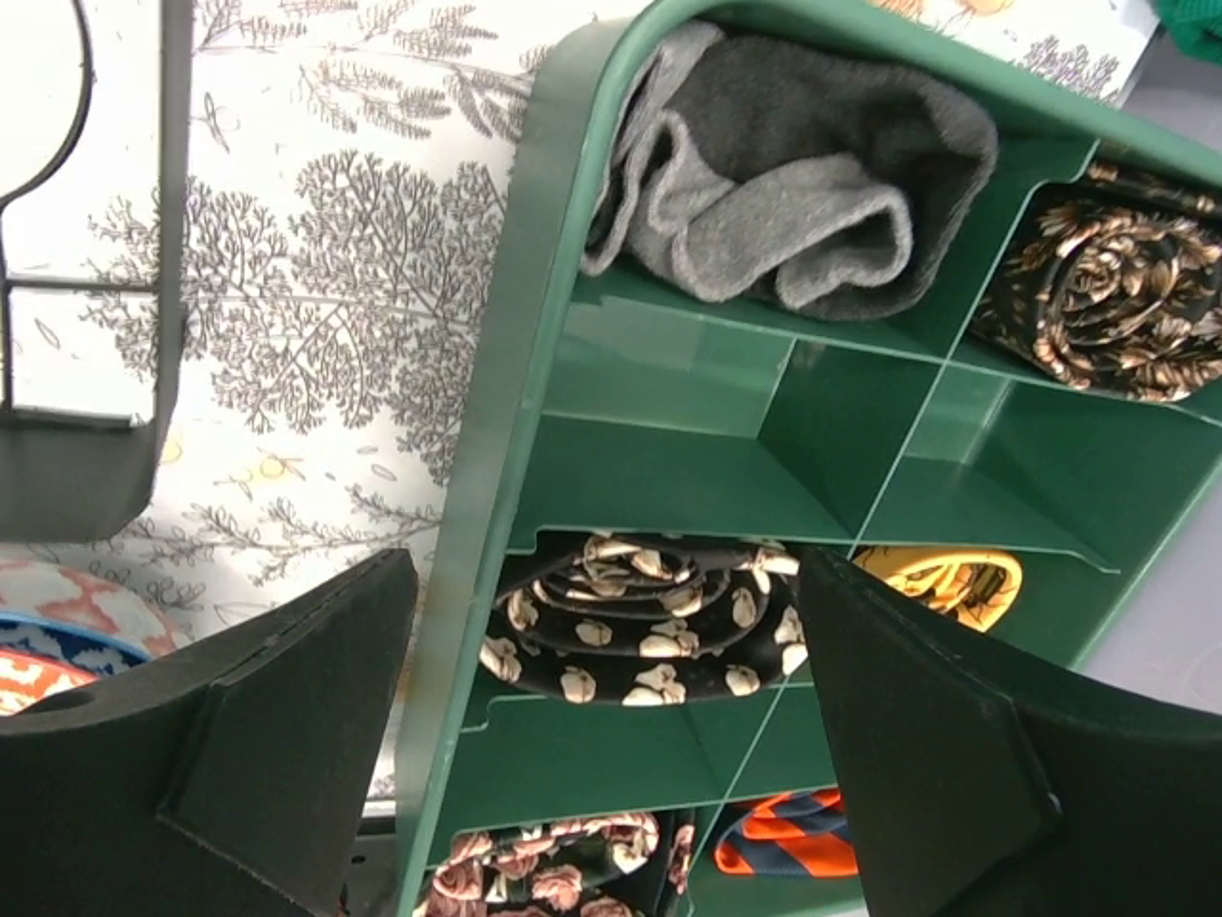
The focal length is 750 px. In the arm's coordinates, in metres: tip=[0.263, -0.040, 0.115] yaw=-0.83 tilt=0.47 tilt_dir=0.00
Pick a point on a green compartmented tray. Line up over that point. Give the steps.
Green compartmented tray: pixel (634, 405)
Where the gripper would land: (501, 367)
Offset right in the picture ≈ 0.044 m
Offset up in the picture ≈ -0.020 m
Picture right, in the arm's axes = (cos(yaw), sin(yaw)) = (cos(-0.83), sin(-0.83)) = (0.675, -0.738)
Picture up, in the arm's axes = (-sin(yaw), cos(yaw)) = (0.738, 0.675)
Move = offset right × picture right + offset up × picture up = 0.044 × (0.675, -0.738) + (-0.020) × (0.738, 0.675) = (0.015, -0.046) m
New position = tip + move = (0.263, -0.040) + (0.015, -0.046) = (0.278, -0.086) m
Length of the move = √(0.015² + (-0.046)²) = 0.048 m
Lined up before moving (within 0.02 m)? 0.048 ≥ 0.02, so no
